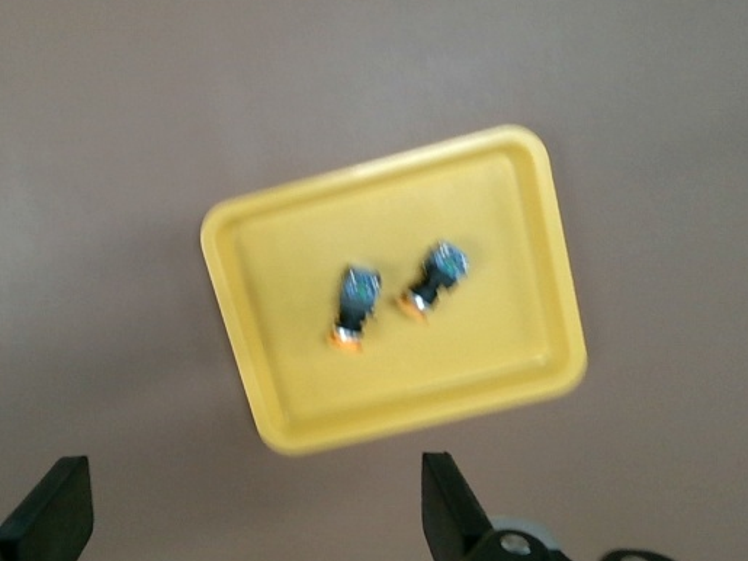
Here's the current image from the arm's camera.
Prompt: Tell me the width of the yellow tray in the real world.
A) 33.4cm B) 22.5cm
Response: A

